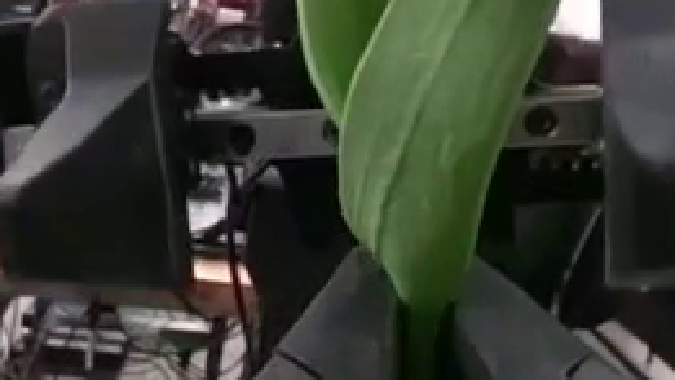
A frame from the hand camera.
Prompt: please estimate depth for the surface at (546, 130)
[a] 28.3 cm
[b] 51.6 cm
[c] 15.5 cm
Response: c

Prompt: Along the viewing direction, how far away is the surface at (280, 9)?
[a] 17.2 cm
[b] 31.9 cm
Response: a

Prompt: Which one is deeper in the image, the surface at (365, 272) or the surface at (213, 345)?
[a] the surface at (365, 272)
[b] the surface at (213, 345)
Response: b

